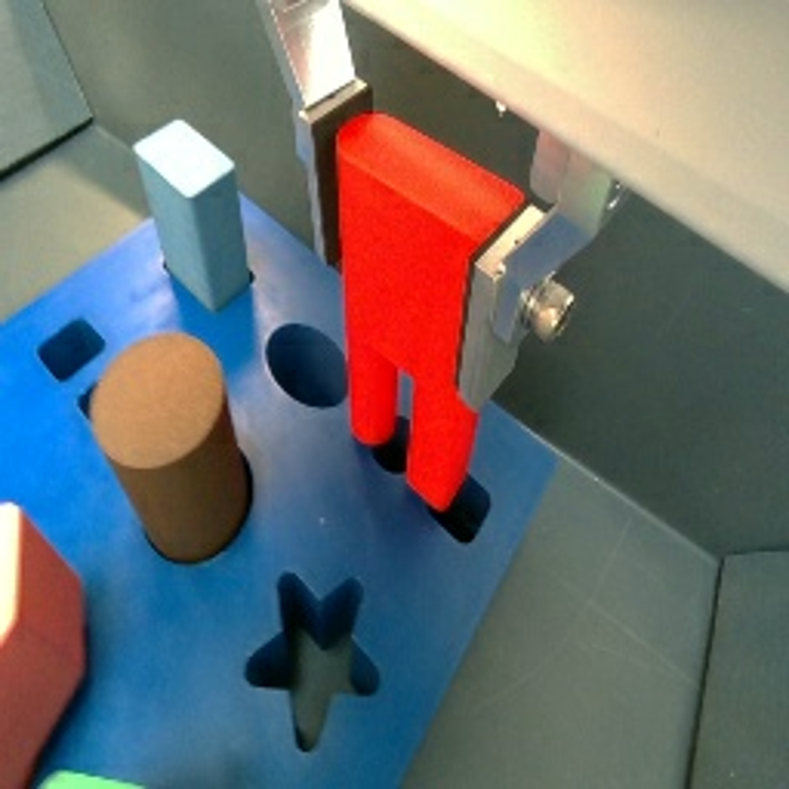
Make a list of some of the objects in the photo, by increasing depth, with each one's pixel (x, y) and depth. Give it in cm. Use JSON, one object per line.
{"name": "brown cylinder", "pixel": [158, 411], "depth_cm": 14.9}
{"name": "blue shape sorting board", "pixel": [164, 698], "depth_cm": 15.7}
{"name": "light blue rectangular block", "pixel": [189, 186], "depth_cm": 19.9}

